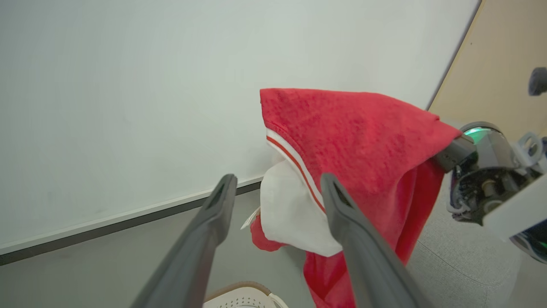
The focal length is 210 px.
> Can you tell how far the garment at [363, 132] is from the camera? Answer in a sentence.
I'd estimate 6.8 inches.
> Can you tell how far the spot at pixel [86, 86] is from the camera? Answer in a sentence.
I'd estimate 17.8 inches.
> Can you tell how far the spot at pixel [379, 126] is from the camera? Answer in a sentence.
I'd estimate 6.7 inches.
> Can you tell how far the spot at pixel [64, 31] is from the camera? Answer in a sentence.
I'd estimate 15.3 inches.
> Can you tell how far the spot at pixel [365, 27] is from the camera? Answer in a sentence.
I'd estimate 31.9 inches.
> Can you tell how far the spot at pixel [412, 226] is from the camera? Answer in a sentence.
I'd estimate 7.3 inches.
